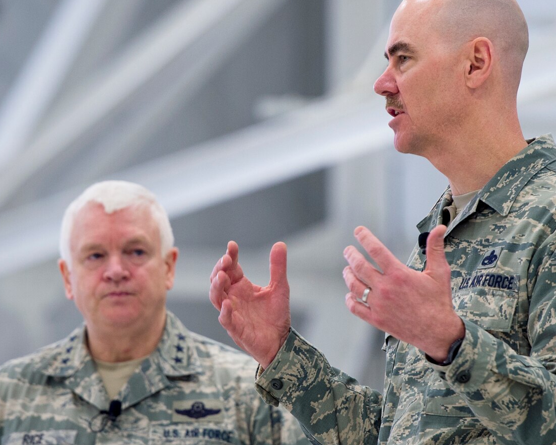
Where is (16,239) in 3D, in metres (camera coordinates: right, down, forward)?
(-1.42, 0.09, 14.87)

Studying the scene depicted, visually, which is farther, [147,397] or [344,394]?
[147,397]

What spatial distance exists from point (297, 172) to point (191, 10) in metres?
1.46

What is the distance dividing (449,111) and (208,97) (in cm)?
1801

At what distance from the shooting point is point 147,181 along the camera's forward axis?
1386 centimetres

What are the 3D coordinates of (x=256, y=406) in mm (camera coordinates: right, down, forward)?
(-51, 439, 6534)

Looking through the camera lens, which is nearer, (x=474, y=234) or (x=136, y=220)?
(x=474, y=234)

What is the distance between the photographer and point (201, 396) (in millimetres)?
6586

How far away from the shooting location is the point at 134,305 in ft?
21.6

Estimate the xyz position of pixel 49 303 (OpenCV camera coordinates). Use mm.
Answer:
(-1399, 496, 16806)

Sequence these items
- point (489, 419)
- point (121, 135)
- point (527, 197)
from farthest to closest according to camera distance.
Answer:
point (121, 135)
point (527, 197)
point (489, 419)

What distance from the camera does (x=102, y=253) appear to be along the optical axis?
6.66 m

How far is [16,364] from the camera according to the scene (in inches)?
270

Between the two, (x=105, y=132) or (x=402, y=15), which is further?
(x=105, y=132)

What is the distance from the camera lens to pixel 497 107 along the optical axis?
447cm

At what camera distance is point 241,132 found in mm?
22508

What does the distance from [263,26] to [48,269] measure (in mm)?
6319

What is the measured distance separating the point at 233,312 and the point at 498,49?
64 centimetres

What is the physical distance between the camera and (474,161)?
4476mm

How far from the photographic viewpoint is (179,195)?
44.0 ft

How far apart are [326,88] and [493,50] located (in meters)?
18.2

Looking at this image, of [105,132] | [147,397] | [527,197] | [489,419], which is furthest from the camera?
[105,132]

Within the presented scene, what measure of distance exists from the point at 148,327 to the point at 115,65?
7.98m
